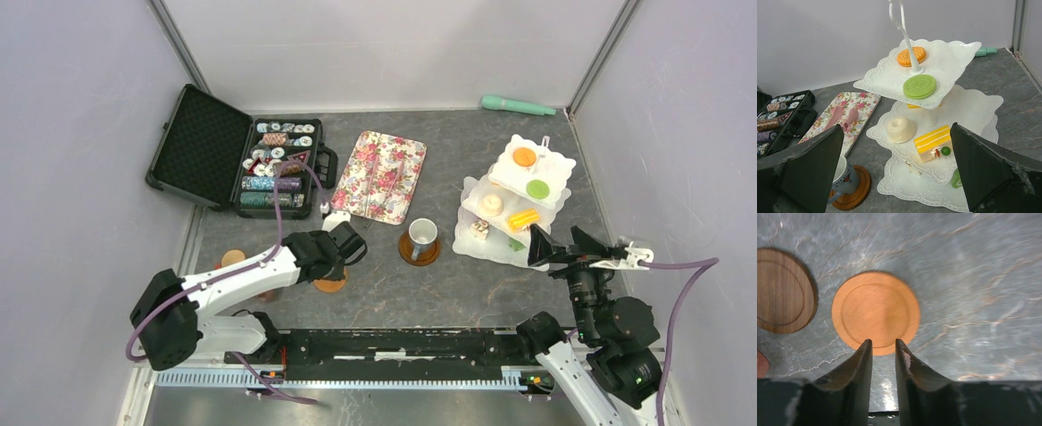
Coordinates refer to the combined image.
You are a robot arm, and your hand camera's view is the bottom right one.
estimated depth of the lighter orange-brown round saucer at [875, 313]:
193 millimeters
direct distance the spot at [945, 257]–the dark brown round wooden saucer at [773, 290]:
172 millimeters
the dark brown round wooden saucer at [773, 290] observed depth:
186 millimeters
